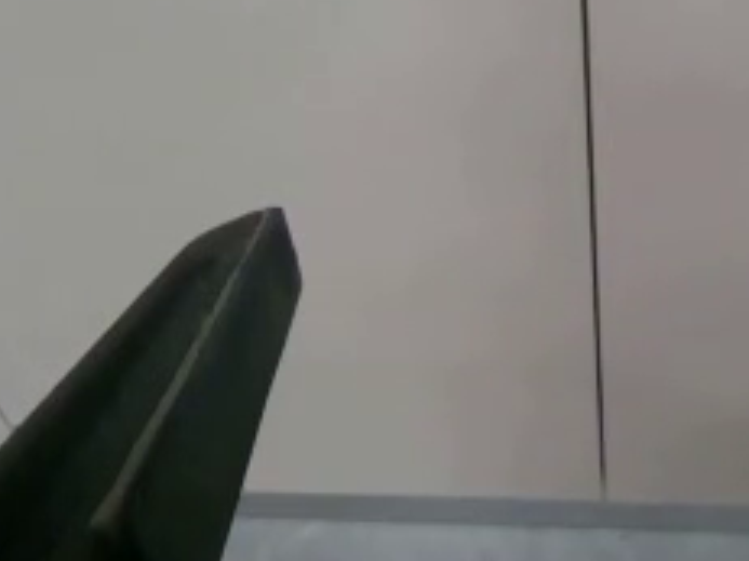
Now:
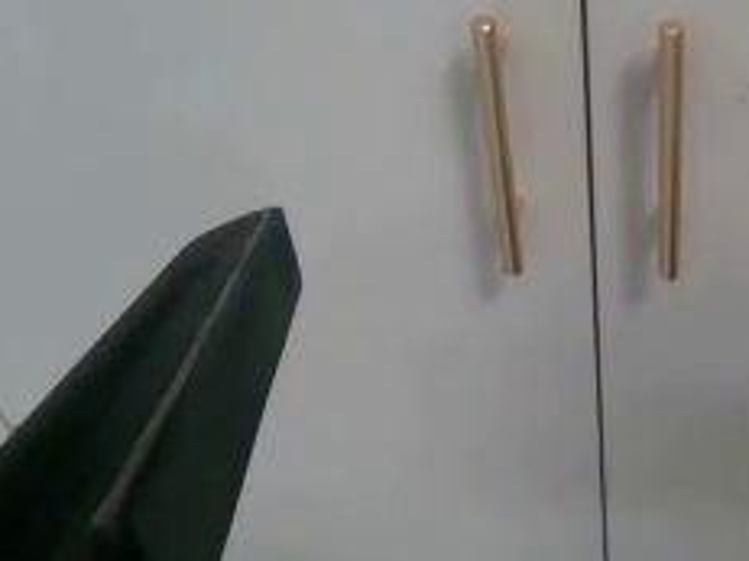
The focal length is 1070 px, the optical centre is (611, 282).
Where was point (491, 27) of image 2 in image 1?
out of view
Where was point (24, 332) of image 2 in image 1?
out of view
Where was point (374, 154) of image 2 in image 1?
out of view
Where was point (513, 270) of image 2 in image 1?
out of view
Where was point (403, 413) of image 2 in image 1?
[344, 148]
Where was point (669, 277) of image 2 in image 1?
out of view
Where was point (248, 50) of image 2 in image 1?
out of view
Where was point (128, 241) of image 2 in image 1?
out of view
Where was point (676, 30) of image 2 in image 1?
out of view
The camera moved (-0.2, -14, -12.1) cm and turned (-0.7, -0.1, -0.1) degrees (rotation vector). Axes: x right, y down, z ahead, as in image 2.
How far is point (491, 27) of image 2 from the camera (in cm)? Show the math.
In image 1: out of view, so can't triangulate
Depth by eye ≈ 42.0 cm
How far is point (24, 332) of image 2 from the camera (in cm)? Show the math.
In image 1: out of view, so can't triangulate
Depth by eye ≈ 57.3 cm
